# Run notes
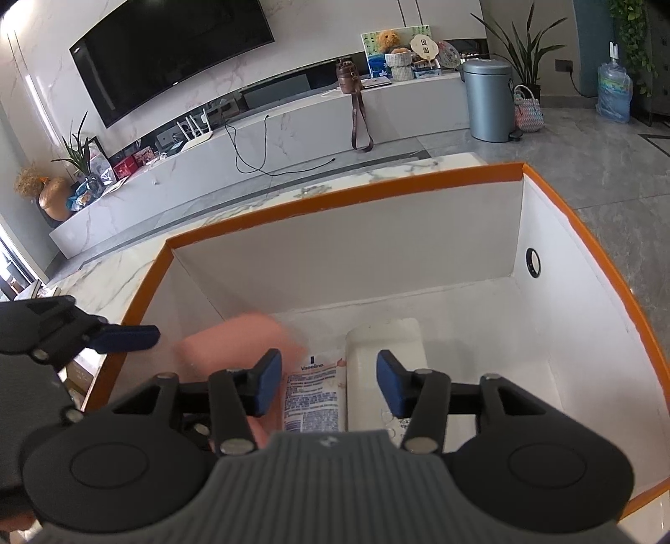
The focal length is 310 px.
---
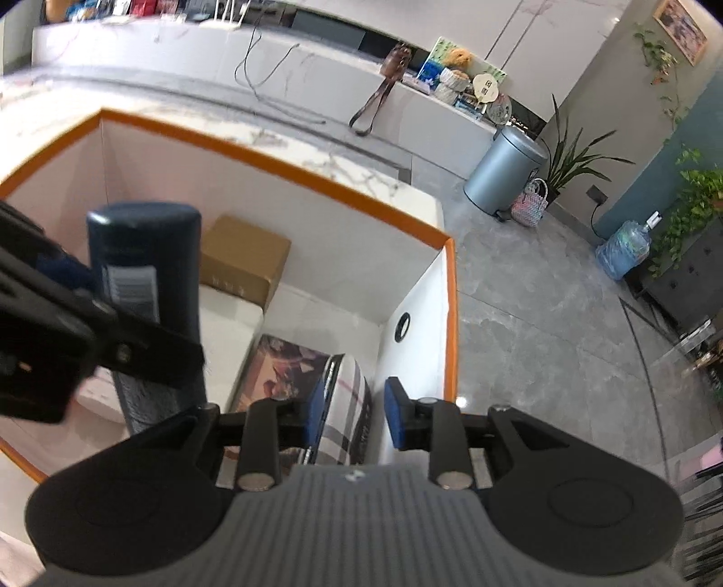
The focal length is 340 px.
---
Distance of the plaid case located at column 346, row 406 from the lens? 194 millimeters.
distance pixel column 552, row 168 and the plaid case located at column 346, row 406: 1833 millimeters.
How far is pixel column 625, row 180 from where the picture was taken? 1543 millimeters.
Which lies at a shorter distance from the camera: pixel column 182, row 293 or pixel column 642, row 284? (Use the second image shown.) Pixel column 182, row 293.
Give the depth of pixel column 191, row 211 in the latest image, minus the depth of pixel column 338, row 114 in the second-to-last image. -1315 millimeters.
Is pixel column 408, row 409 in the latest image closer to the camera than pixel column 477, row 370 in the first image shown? Yes.
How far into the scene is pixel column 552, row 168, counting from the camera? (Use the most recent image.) 1477 millimeters.
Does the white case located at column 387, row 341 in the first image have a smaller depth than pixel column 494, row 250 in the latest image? Yes.
